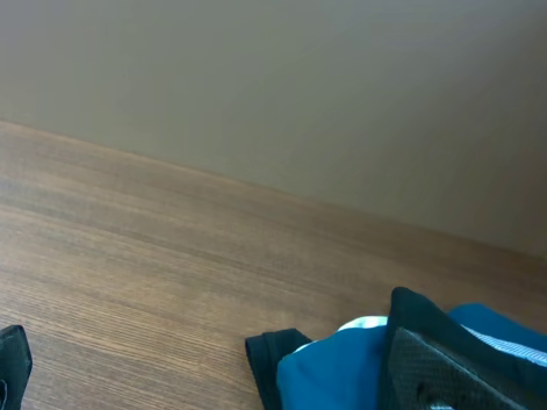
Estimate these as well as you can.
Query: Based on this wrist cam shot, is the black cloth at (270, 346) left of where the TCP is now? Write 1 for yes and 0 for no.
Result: 0
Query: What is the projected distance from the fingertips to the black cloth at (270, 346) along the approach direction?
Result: Roughly 6.3 inches ahead of the tips.
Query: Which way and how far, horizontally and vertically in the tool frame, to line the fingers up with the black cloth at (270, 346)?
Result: It's 1.6 inches to the right and 6.2 inches down.
